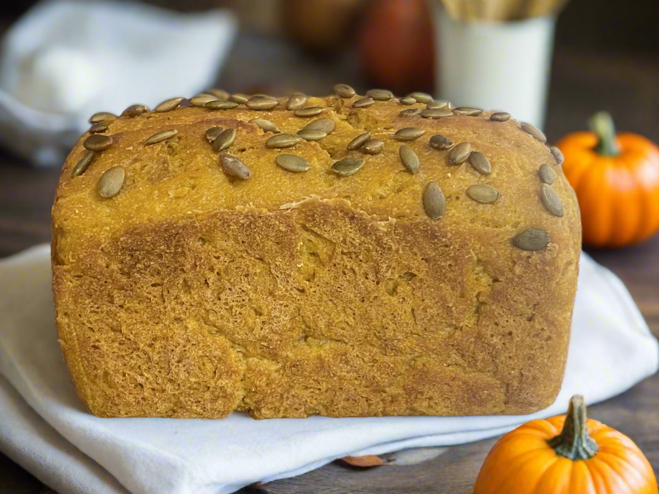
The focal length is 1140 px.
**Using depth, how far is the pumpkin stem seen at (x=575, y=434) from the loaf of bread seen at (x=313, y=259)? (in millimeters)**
Around 112 mm.

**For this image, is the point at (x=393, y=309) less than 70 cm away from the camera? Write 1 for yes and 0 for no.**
1

